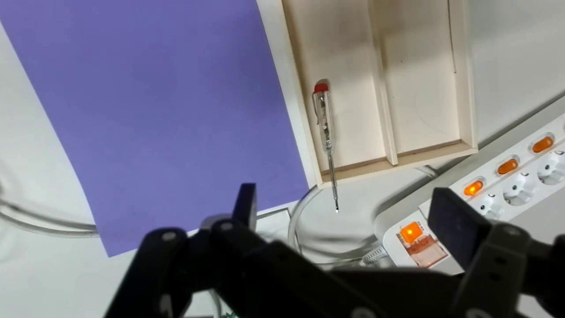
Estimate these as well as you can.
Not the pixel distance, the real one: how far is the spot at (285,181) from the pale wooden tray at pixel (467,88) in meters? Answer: 0.222 m
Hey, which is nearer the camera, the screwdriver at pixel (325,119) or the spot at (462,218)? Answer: the spot at (462,218)
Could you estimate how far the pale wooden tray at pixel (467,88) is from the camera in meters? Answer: 0.342 m
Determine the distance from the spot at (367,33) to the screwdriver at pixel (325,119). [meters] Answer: 0.100 m
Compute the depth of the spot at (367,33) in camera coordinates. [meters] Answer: 0.342 m
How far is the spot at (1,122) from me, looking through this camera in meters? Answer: 0.357 m
